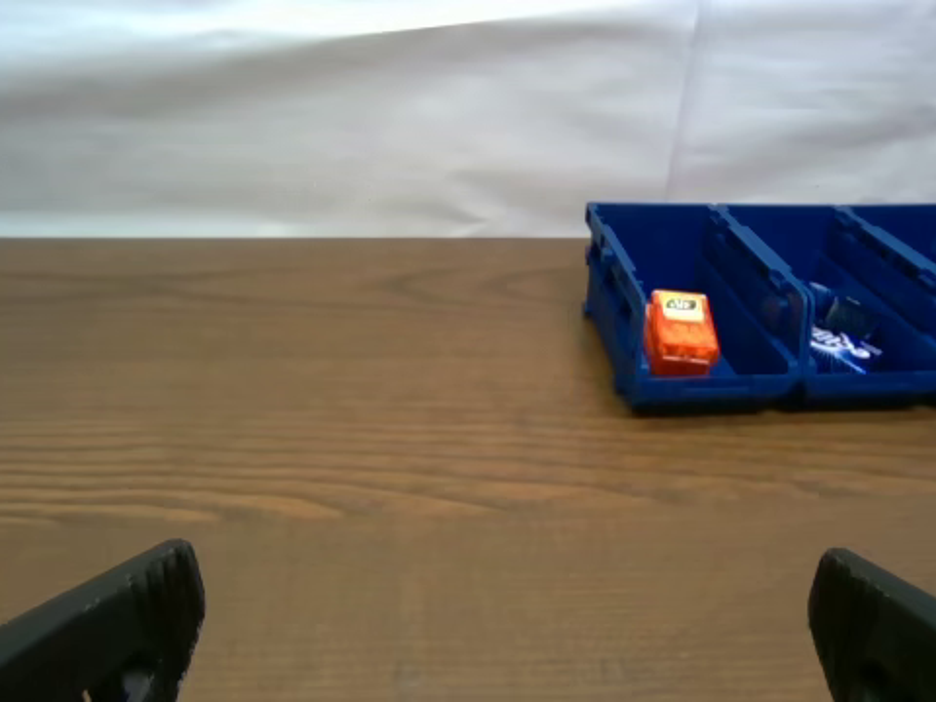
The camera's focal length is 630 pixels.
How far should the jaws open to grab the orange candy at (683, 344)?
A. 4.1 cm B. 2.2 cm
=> A
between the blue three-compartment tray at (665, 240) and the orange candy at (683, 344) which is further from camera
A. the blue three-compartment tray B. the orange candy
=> A
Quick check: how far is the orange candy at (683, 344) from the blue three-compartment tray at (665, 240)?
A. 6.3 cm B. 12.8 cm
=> B
